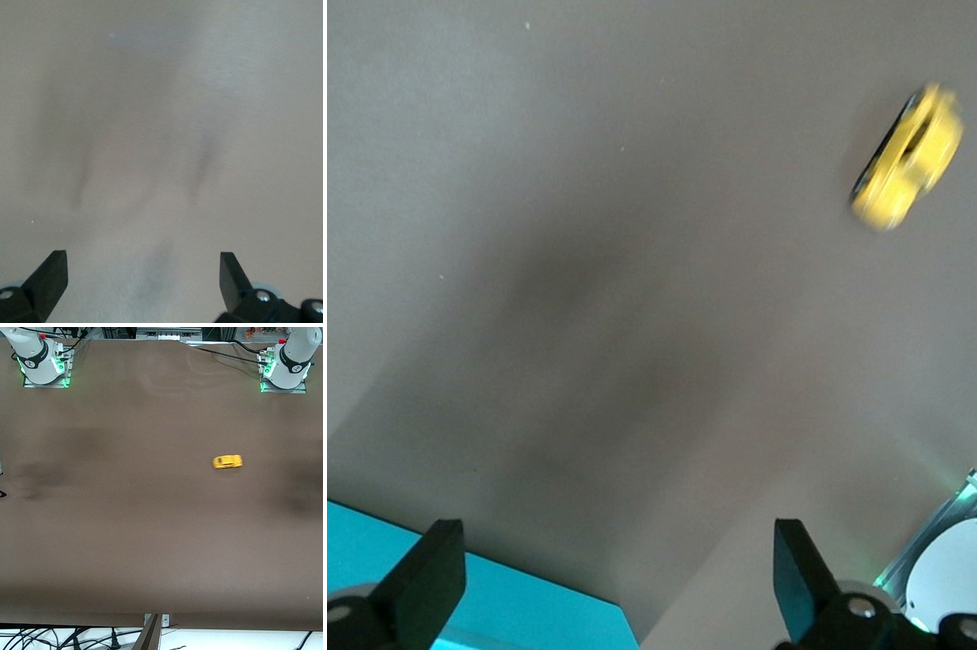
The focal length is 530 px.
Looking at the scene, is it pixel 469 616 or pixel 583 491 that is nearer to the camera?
pixel 469 616

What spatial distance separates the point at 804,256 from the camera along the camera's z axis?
428 millimetres

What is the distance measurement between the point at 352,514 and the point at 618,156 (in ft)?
1.032

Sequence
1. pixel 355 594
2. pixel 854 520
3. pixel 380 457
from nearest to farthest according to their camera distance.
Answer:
pixel 355 594
pixel 380 457
pixel 854 520

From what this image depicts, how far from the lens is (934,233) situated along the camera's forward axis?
0.463m

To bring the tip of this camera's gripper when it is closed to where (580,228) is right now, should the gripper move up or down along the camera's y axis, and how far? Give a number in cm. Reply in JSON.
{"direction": "up", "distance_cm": 13.1}

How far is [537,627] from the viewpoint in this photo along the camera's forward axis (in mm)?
385

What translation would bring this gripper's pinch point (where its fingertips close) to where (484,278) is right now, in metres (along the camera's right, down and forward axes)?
(-0.103, -0.096, 0.193)

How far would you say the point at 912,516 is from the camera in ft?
1.875

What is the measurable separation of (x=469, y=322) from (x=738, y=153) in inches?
8.97

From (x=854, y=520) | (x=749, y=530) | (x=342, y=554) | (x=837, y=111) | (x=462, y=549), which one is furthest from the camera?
(x=854, y=520)

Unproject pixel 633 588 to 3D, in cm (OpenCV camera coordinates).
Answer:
(-1.7, 24.3, 48.0)

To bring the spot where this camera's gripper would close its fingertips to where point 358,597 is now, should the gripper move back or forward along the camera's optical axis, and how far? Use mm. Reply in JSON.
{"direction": "back", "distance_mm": 51}

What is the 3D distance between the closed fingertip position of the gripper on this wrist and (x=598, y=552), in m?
0.322

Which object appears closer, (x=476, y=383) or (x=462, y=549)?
(x=462, y=549)

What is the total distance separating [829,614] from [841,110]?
0.387m

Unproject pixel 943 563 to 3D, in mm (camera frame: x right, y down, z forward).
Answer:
(318, 260, 562)

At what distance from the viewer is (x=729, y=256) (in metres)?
0.408

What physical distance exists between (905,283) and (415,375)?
41.3 centimetres

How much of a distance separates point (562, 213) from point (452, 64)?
0.109m

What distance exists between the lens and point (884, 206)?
0.421 metres

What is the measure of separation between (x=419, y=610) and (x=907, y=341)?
0.476 meters

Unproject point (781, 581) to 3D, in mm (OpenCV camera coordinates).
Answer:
(35, 69, 139)

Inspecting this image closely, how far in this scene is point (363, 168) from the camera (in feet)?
1.035

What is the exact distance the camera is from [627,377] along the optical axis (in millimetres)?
412

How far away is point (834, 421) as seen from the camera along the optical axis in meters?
0.493

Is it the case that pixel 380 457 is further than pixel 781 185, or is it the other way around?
pixel 781 185
